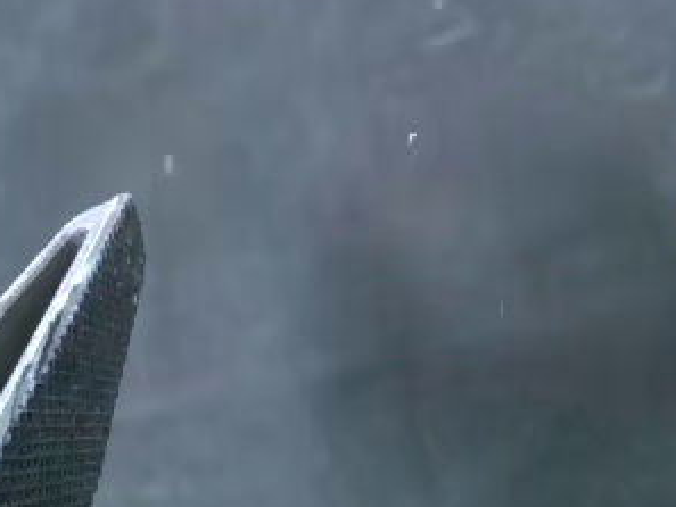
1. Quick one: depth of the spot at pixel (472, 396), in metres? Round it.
0.21 metres
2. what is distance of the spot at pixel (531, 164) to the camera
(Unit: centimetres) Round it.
24 centimetres
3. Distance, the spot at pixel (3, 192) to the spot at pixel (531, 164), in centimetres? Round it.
19 centimetres
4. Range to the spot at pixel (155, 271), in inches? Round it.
10 inches
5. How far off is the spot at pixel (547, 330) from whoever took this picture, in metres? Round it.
0.22 metres
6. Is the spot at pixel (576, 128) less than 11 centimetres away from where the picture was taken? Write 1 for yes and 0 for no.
0
